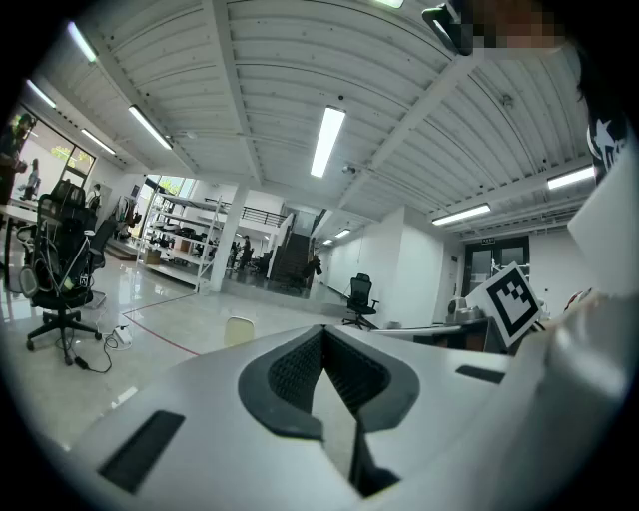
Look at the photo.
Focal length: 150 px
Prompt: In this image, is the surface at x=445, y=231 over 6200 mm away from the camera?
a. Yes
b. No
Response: b

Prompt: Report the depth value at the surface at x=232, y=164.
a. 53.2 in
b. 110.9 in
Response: b

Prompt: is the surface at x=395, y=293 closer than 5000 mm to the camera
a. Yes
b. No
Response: a

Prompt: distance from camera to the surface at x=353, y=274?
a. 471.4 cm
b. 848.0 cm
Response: a

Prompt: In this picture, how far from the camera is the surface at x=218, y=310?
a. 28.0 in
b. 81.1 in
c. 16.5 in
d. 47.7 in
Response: b

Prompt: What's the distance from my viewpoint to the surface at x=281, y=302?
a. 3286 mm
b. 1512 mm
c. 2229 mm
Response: a

